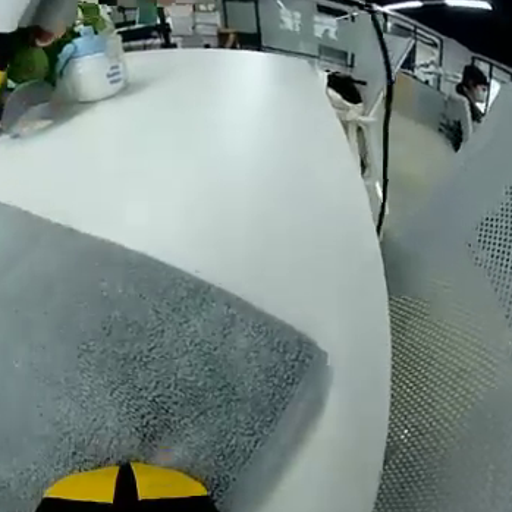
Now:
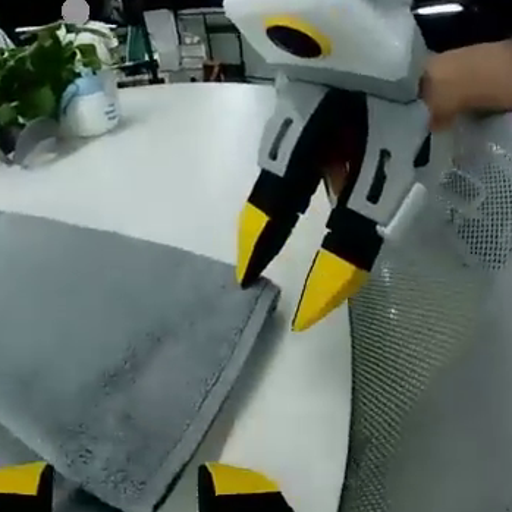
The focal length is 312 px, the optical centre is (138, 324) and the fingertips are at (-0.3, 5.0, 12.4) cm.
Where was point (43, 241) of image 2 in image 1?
[17, 242]
